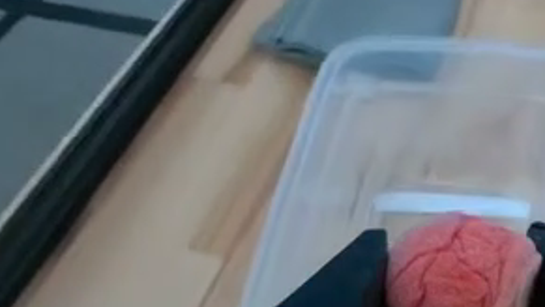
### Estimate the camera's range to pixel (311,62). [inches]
around 15.8 inches

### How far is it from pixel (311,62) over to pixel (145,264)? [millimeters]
around 162 millimeters

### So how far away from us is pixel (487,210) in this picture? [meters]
around 0.308 meters

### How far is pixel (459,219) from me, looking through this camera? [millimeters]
around 88 millimeters

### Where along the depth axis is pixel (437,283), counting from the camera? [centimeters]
around 8.5 centimeters

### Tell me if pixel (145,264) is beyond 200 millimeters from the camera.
yes

